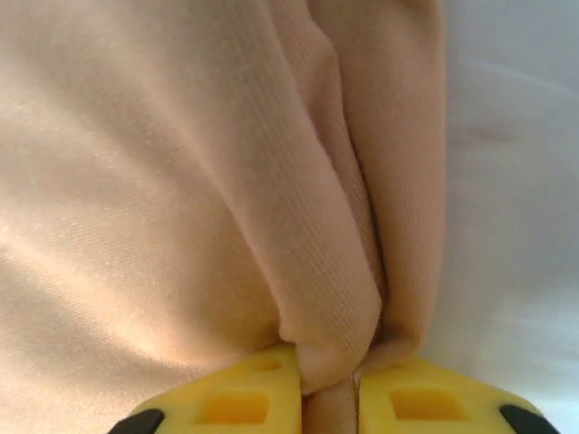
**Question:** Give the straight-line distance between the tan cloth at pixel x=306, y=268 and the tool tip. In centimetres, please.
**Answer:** 3cm.

